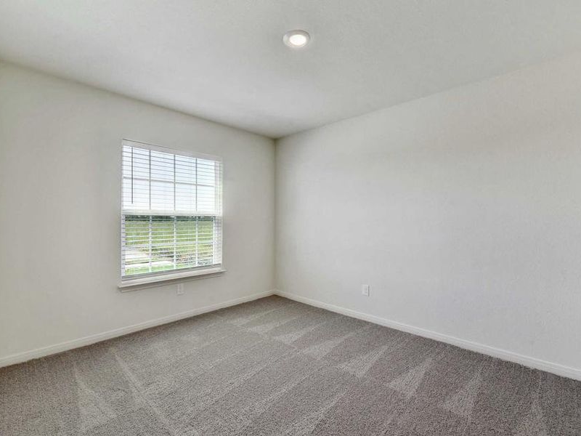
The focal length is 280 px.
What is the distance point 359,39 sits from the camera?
6.51 feet

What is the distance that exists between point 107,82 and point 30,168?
1018mm

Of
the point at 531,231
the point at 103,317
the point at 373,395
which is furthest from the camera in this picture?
the point at 103,317

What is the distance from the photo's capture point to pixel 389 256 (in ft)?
10.5

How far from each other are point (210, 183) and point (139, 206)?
955 millimetres

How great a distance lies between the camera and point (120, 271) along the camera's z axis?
9.58 ft

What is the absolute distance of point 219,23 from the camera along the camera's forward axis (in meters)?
1.83

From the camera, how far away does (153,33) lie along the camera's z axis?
6.33 ft

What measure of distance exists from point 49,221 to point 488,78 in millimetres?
4143

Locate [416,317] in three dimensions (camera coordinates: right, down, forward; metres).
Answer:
(1.35, 1.06, 2.99)

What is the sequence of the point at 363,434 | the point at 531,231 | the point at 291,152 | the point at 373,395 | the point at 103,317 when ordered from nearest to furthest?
the point at 363,434
the point at 373,395
the point at 531,231
the point at 103,317
the point at 291,152

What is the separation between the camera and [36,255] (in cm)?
244

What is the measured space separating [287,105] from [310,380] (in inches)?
107

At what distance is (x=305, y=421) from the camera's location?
5.67 ft

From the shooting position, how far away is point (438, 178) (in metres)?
2.84

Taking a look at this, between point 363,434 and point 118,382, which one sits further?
point 118,382

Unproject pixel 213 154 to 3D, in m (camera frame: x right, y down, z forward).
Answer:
(-1.01, -0.84, 3.71)

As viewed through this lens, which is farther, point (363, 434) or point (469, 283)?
point (469, 283)

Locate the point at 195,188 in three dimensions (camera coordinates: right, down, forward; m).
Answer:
(-1.20, -0.37, 3.55)

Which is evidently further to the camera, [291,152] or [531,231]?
[291,152]

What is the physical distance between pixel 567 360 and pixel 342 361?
1747mm

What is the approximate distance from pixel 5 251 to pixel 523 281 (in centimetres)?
434

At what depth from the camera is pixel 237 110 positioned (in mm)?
3286
